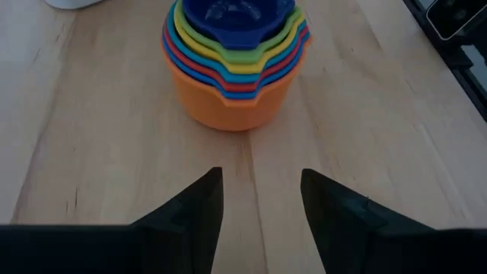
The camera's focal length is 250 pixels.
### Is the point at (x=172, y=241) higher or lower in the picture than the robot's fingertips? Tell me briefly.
The point at (x=172, y=241) is lower in the picture.

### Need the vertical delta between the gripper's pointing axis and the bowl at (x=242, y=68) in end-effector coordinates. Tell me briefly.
Looks like 4.7 centimetres up.

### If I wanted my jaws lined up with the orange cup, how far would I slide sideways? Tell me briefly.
2.1 centimetres to the left, more or less.

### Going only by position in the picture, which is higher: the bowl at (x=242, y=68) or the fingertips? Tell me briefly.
In the picture, the bowl at (x=242, y=68) appears higher than the fingertips.

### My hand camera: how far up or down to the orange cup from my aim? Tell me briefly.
Move 1.9 centimetres up.

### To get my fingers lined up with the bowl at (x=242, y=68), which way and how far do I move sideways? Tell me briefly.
Should be 1.2 centimetres to the left.

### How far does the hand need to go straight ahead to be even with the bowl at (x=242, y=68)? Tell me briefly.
Still 2.6 centimetres.

